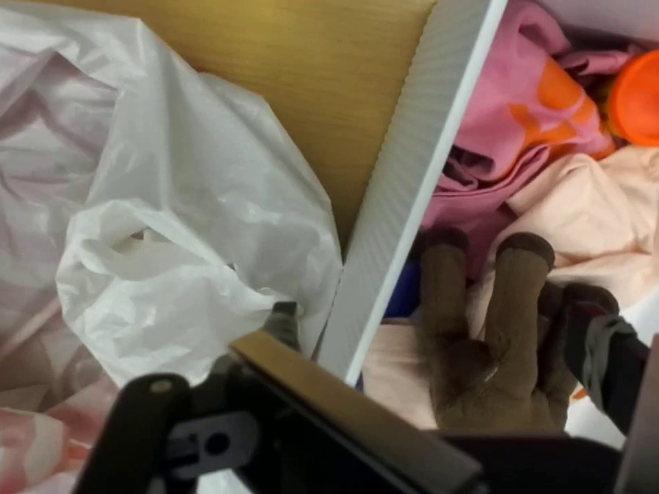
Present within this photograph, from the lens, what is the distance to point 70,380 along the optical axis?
379mm

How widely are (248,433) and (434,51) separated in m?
0.20

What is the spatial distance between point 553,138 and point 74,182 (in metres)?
0.30

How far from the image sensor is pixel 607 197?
0.957 feet

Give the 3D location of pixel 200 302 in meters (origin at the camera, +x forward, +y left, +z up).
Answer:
(0.276, 0.070, -0.030)

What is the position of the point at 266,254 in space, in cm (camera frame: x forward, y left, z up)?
(29.5, 3.7, -0.5)

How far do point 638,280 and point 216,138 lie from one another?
274mm

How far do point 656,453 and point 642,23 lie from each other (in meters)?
0.25

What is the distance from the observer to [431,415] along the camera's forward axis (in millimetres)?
287

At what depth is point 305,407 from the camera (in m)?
0.09

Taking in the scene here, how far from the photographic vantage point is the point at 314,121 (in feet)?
1.07

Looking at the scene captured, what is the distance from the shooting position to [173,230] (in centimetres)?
26.5

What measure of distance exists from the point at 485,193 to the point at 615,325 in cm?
16.7

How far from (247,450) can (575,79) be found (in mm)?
281

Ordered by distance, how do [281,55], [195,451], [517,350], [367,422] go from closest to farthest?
1. [367,422]
2. [195,451]
3. [517,350]
4. [281,55]

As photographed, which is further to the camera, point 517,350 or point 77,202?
point 77,202

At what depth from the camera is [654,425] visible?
8.8 cm

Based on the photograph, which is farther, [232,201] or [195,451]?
[232,201]

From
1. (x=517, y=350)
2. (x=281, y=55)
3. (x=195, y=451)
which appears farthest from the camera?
(x=281, y=55)

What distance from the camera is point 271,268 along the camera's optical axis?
0.973 feet

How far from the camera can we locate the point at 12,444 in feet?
0.95

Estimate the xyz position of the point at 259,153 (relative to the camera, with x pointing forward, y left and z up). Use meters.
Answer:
(0.290, 0.040, 0.054)

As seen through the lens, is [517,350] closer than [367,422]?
No
